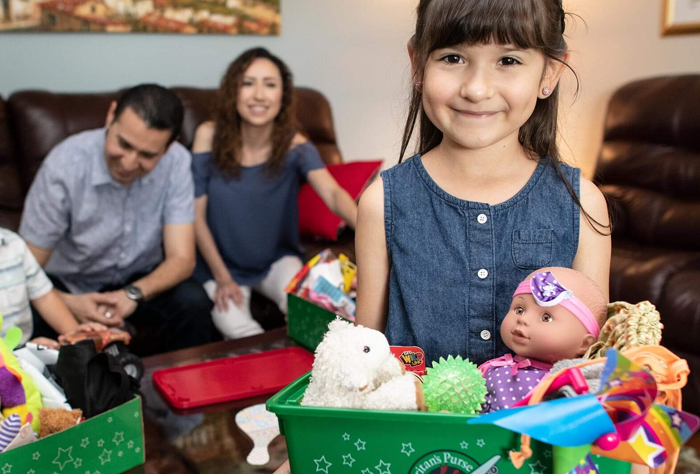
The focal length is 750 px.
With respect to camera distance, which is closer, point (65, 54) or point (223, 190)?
point (223, 190)

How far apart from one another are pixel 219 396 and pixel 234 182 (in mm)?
1184

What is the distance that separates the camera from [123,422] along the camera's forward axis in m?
1.25

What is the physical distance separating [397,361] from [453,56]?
361 millimetres

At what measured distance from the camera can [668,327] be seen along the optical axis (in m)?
2.42

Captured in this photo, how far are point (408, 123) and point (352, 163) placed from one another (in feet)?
6.61

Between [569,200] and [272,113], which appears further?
[272,113]

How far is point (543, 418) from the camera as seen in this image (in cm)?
60

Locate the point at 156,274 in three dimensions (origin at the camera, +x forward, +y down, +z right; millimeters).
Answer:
(2366, 118, -618)

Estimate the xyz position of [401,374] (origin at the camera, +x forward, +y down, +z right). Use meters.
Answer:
(0.76, 0.14, 0.05)

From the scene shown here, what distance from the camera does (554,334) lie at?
81 cm

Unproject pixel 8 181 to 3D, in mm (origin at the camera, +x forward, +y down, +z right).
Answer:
(2699, -205, -1252)

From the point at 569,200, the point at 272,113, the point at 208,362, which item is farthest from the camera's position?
the point at 272,113

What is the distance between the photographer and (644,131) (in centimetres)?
323

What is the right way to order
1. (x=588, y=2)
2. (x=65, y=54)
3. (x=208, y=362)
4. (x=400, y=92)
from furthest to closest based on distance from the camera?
(x=588, y=2), (x=65, y=54), (x=208, y=362), (x=400, y=92)

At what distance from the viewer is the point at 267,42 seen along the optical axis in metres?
3.67

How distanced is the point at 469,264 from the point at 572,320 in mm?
184

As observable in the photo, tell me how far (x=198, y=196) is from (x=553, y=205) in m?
1.85

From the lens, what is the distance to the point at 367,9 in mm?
4050

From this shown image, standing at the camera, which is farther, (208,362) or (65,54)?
(65,54)

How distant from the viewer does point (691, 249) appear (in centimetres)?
292

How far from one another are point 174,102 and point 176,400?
903 millimetres

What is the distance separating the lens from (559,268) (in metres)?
0.86
